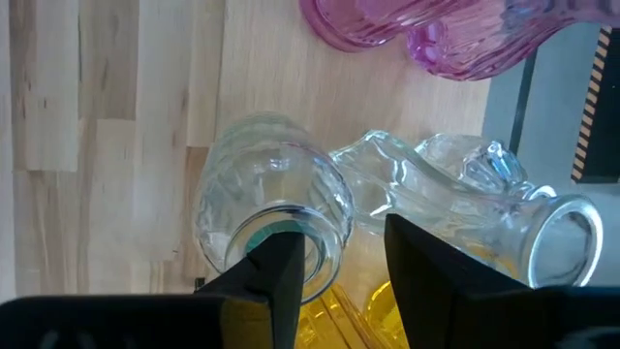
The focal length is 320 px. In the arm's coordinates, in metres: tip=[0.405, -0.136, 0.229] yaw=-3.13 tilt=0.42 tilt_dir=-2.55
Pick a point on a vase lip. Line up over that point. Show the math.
Vase lip: pixel (573, 204)
Where the gripper would land: (246, 163)
Gap right in the image ≈ 0.060 m
Gap up in the image ≈ 0.011 m, ignoring height (the point only appears below the landing spot because of the viewpoint)
Image right, in the arm's axes = (cos(yaw), sin(yaw)) = (cos(-3.13), sin(-3.13)) = (-1.000, -0.012)
Image up, in the arm's axes = (-sin(yaw), cos(yaw)) = (0.012, -1.000)
Move = gap right · image right + gap up · image up = 0.060 · (-1.000, -0.012) + 0.011 · (0.012, -1.000) = (-0.060, -0.012) m
Goal = tip + move = (0.405, -0.136) + (-0.060, -0.012) = (0.345, -0.148) m
Length of the move = √((-0.060)² + (-0.012)²) = 0.061 m
Lined up to begin with (within 0.02 m)? 0.061 ≥ 0.02, so no
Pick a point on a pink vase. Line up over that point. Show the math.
Pink vase: pixel (480, 38)
Where the gripper would land: (246, 163)
Gap right in the image ≈ 0.090 m
Gap up in the image ≈ 0.081 m
Image right, in the arm's axes = (cos(yaw), sin(yaw)) = (cos(-3.13), sin(-3.13)) = (-1.000, -0.012)
Image up, in the arm's axes = (-sin(yaw), cos(yaw)) = (0.012, -1.000)
Move = gap right · image right + gap up · image up = 0.090 · (-1.000, -0.012) + 0.081 · (0.012, -1.000) = (-0.089, -0.082) m
Goal = tip + move = (0.405, -0.136) + (-0.089, -0.082) = (0.316, -0.218) m
Length of the move = √((-0.089)² + (-0.082)²) = 0.121 m
Lined up to begin with (within 0.02 m)? 0.121 ≥ 0.02, so no
